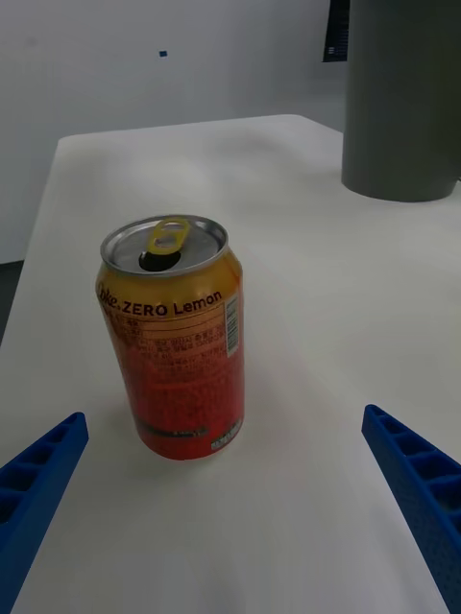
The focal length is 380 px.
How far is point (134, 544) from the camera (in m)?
0.178
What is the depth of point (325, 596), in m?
0.160
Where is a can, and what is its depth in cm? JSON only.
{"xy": [172, 308], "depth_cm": 14.8}
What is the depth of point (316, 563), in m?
0.170
